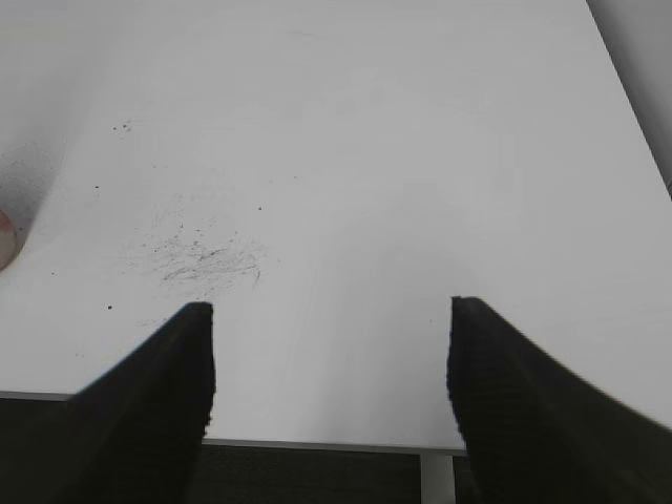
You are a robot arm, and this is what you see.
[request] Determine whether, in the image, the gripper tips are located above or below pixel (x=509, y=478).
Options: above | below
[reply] above
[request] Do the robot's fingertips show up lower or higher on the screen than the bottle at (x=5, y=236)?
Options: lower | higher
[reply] lower
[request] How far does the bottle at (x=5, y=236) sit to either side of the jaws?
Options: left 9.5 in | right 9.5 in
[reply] left 9.5 in
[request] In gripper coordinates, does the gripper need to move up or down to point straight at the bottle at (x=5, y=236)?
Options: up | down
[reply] down
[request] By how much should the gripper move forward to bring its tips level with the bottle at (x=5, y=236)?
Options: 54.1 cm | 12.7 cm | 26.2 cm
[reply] 26.2 cm
